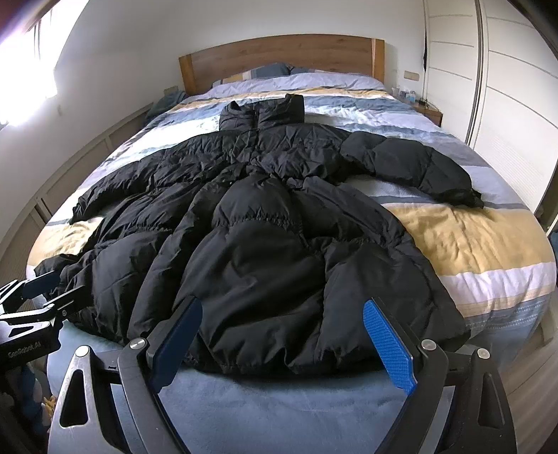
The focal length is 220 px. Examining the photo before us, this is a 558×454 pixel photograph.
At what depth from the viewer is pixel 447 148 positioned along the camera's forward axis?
1.773ft

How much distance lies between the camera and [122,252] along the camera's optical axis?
25.4cm

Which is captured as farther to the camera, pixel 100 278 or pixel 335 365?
pixel 100 278

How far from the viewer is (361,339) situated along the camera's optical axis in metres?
0.145

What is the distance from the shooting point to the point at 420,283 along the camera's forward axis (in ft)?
0.596

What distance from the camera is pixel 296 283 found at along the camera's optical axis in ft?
0.725

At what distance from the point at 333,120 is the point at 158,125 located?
3.381ft

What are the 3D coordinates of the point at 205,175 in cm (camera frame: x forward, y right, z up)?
(43.6, -15.5, 10.8)

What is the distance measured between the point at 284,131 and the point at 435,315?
56.8 cm

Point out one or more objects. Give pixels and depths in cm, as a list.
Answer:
- nightstand [427, 110]: 137.6 cm

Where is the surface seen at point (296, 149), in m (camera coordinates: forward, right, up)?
(0.445, 0.037, 0.164)

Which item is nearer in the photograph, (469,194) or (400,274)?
(400,274)

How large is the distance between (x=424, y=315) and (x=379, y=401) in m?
0.098

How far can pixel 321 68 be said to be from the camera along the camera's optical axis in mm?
1532

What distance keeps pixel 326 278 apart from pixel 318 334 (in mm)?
76

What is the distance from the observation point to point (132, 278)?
22.7cm

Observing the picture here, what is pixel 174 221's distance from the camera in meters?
0.319

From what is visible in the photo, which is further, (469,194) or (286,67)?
(286,67)
